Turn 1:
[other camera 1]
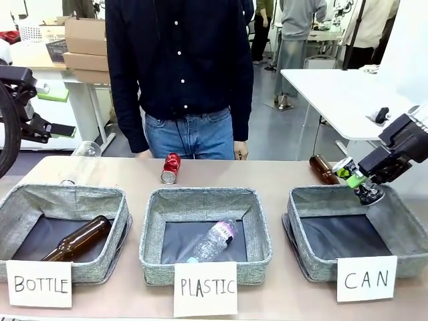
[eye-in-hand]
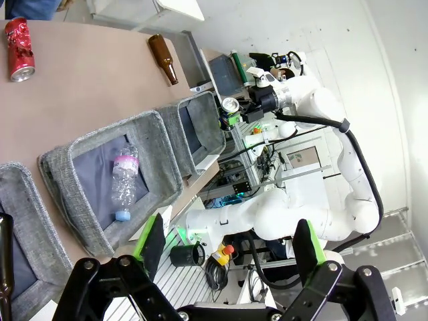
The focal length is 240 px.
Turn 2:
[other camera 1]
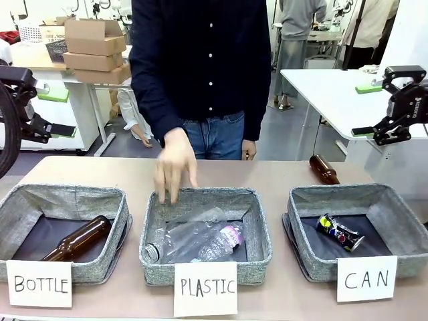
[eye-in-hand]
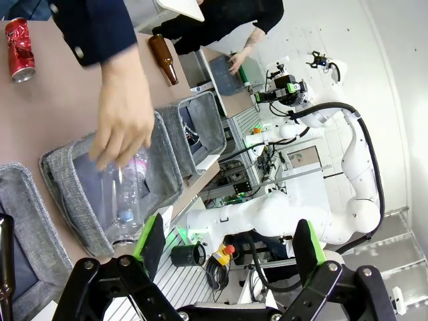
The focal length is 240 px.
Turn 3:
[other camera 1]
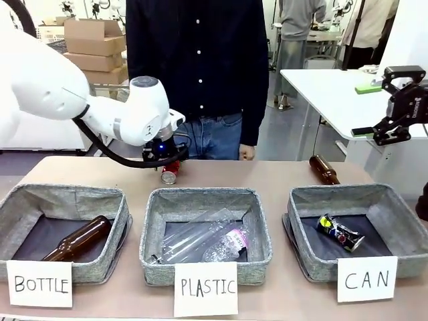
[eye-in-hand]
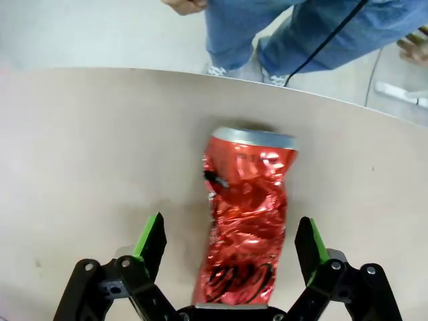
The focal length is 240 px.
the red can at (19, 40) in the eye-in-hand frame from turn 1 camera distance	0.292 m.
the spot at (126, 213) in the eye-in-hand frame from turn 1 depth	0.512 m.
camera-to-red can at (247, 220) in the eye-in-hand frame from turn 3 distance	0.127 m.
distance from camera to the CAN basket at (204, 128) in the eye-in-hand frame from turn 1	0.825 m.
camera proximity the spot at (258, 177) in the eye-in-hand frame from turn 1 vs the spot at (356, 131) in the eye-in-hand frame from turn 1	The spot at (258, 177) in the eye-in-hand frame from turn 1.
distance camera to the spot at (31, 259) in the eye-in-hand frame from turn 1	0.290 m.
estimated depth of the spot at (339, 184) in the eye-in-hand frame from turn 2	2.684 m.
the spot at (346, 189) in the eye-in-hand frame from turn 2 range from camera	2.669 m.
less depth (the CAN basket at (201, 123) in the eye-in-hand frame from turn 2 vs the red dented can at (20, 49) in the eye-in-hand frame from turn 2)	The red dented can.
